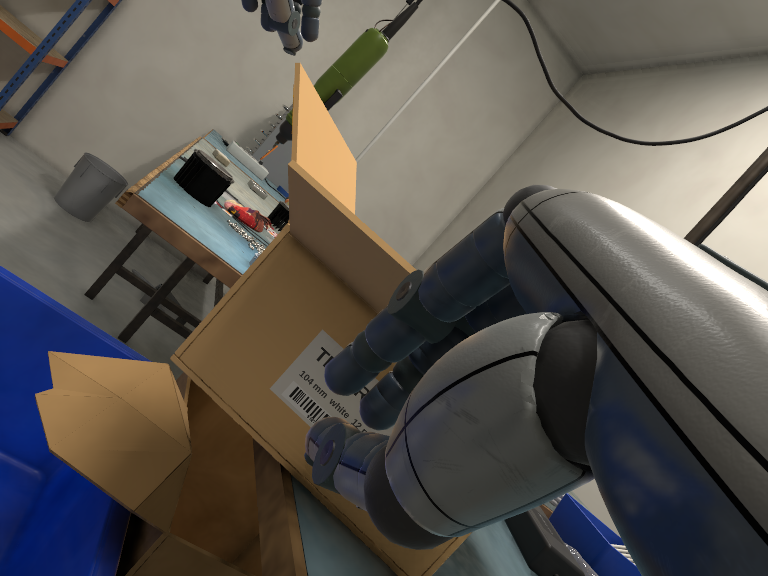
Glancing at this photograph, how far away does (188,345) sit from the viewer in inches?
12.32

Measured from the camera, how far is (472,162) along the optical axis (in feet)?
12.24

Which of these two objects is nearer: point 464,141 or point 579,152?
point 579,152

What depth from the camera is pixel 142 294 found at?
8.289 feet

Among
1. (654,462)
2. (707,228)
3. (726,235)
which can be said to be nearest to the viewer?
(654,462)

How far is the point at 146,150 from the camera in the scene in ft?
10.46

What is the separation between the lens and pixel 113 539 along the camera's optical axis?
0.41 meters

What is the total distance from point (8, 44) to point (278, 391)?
3.47 meters

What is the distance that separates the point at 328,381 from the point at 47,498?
0.58m

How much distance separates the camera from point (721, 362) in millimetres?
62

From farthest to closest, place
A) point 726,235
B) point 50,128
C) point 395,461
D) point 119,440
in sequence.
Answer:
point 50,128 > point 726,235 > point 119,440 > point 395,461

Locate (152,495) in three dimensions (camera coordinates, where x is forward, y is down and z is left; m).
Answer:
(0.411, 0.156, 0.174)

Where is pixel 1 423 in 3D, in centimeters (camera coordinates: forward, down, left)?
(63.9, 15.8, 44.7)

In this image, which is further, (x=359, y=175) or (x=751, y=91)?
(x=359, y=175)

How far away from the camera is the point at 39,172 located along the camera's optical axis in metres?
2.86

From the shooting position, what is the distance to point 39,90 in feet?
9.67

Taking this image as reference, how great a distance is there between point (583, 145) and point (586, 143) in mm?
19

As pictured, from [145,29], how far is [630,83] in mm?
2770

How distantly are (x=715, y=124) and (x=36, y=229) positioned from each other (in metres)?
2.95

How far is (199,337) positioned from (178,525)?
0.55 m

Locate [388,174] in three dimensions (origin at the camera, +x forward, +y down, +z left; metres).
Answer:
(3.603, -0.747, -0.030)

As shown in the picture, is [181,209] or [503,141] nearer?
[181,209]

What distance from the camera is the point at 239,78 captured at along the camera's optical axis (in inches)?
126.14
